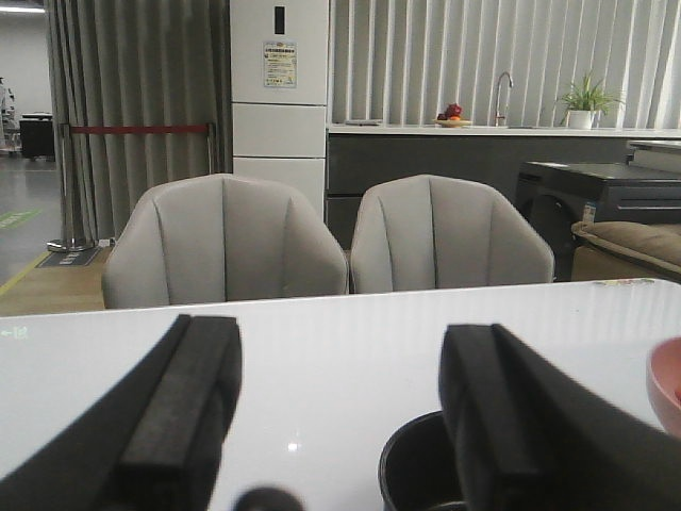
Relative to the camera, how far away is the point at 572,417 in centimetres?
7.8

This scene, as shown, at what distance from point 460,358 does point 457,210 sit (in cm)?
119.9

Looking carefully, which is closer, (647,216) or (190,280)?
(190,280)

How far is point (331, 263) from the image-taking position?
1102 mm

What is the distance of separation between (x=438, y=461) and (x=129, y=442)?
40.6 cm

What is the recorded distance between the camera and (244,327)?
30.88 inches

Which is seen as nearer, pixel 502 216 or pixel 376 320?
pixel 376 320

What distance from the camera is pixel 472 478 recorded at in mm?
89

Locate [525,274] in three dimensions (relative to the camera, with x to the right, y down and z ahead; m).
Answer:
(0.421, 0.097, 1.202)

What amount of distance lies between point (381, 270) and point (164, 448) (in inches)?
43.51

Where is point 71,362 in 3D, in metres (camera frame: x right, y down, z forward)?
(-0.340, 0.164, 0.663)

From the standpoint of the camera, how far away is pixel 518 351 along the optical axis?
9.7 cm

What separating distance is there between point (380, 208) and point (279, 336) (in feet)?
1.753

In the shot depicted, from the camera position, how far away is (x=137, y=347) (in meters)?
0.706

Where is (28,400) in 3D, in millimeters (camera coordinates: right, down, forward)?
(-348, 187, 584)

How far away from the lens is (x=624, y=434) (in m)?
0.074

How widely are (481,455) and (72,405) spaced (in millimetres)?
604

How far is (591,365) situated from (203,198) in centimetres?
81.2

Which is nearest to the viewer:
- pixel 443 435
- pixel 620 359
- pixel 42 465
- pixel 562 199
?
pixel 42 465

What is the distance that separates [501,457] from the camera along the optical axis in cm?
8.1

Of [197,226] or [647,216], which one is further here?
[647,216]

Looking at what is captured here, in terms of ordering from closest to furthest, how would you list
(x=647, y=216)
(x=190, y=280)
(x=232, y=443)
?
1. (x=232, y=443)
2. (x=190, y=280)
3. (x=647, y=216)

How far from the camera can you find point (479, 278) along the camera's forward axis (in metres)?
1.253
